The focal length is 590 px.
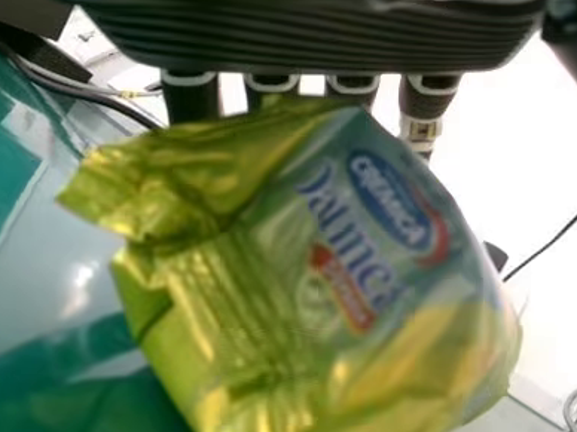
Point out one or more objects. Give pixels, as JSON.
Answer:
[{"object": "crinkled yellow-green packet", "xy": [332, 312]}]

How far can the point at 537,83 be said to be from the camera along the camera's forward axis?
1.929ft

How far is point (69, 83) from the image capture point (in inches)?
21.04

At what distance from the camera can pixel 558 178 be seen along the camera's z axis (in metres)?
0.56

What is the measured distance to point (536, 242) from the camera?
554 mm

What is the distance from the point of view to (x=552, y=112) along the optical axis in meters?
0.58

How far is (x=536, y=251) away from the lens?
53.6 cm

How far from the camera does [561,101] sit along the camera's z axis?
0.58 meters
